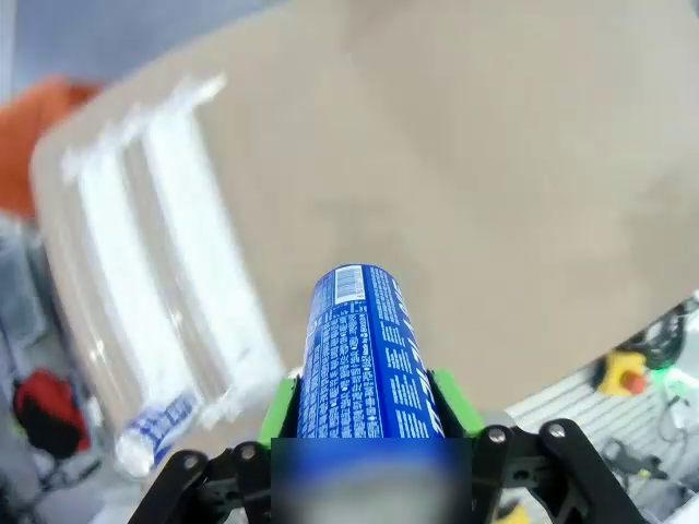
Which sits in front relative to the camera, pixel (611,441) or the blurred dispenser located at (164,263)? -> The blurred dispenser located at (164,263).
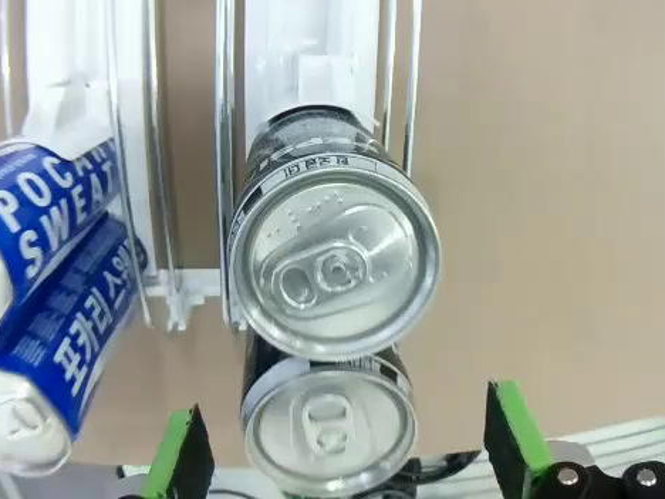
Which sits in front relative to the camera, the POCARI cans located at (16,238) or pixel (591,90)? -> The POCARI cans located at (16,238).
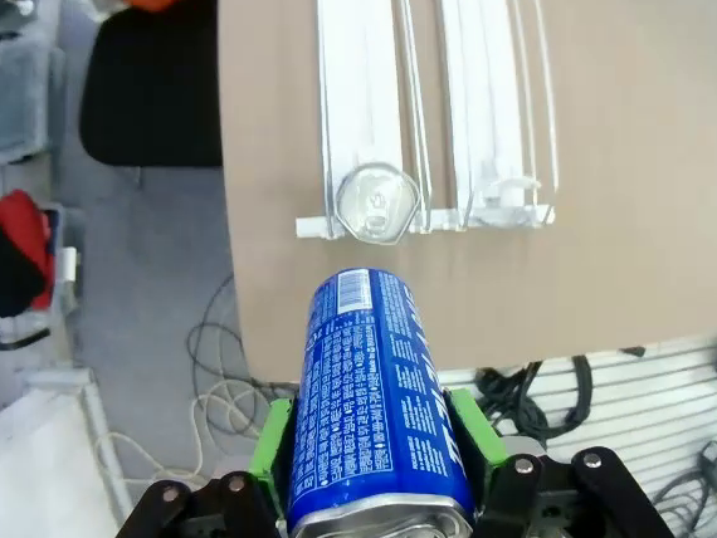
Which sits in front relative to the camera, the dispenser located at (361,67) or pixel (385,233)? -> Pixel (385,233).
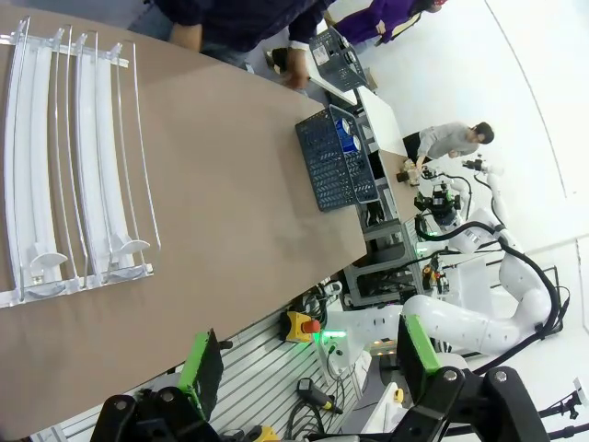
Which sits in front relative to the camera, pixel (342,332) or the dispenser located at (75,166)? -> The dispenser located at (75,166).
